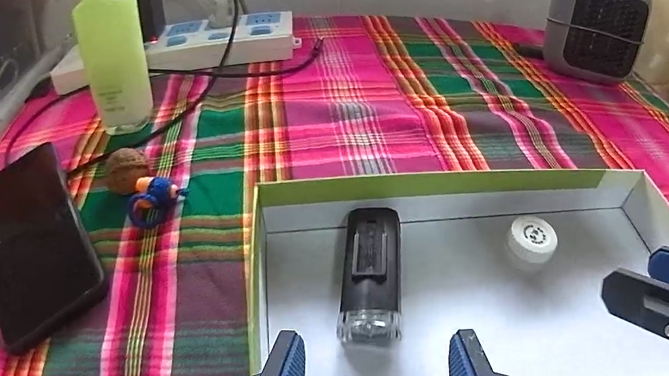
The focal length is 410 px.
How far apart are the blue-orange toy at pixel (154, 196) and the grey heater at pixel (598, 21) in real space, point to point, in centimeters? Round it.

43 centimeters

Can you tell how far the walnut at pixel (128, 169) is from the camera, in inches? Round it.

8 inches

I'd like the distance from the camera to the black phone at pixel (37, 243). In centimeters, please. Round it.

18 centimeters

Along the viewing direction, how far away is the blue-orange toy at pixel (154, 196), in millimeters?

206 millimeters

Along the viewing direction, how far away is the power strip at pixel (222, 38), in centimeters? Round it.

33 centimeters

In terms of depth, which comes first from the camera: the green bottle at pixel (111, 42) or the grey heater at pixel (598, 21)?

The green bottle

